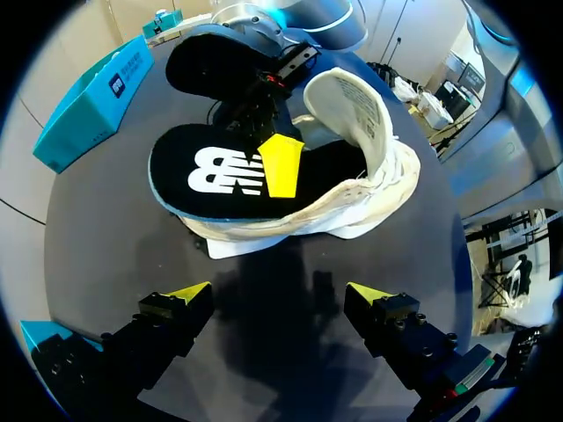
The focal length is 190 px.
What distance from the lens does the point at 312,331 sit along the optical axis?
6.90 inches

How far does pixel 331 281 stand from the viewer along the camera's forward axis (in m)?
0.193

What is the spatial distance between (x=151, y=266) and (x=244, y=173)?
18.2 cm

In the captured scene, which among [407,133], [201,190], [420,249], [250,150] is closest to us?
[201,190]

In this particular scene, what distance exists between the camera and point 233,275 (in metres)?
0.191

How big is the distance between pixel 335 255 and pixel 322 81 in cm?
17.4

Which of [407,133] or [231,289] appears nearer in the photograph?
[231,289]

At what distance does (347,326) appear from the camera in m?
0.178

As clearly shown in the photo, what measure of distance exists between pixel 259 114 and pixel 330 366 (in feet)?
0.879

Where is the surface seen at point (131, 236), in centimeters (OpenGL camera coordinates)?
(-20.4, -2.8, -19.5)

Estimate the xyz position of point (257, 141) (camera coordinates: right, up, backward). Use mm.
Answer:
(-16, 51, -121)

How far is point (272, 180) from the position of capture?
0.378 feet

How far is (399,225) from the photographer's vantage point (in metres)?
0.217

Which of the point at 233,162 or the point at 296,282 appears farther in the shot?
the point at 296,282

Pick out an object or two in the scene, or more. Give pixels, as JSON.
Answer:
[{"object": "shoe", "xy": [370, 167]}]

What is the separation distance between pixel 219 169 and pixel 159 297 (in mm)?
75

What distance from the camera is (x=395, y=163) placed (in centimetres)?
15.6

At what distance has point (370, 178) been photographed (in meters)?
0.110
